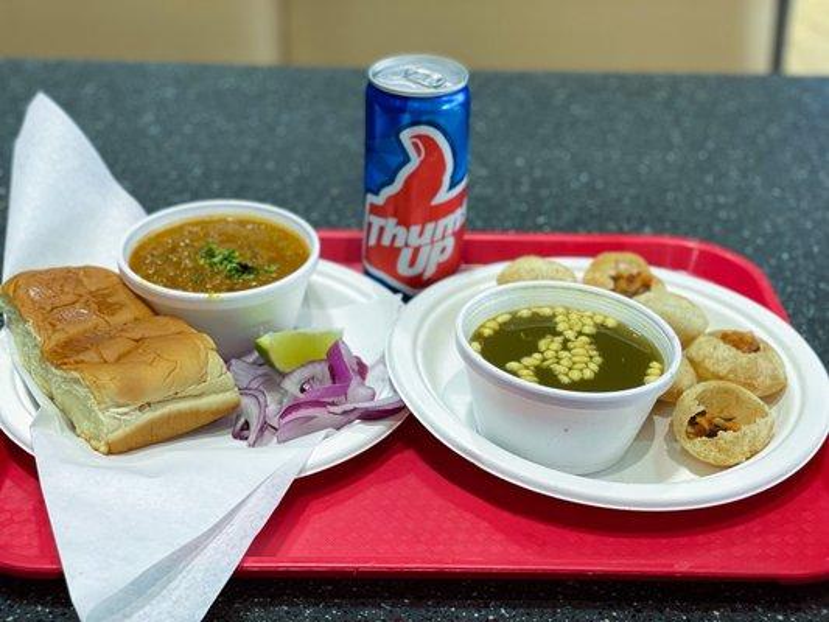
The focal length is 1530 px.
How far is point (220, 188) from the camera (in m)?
1.025
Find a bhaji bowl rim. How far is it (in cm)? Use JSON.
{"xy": [216, 212], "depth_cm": 85.6}
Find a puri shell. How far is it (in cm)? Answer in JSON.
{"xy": [727, 414], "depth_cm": 75.1}
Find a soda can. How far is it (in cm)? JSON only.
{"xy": [416, 170], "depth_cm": 81.9}
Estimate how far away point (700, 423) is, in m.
0.746
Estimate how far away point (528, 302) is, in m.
0.795
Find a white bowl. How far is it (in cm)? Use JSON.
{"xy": [560, 409], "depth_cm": 71.4}
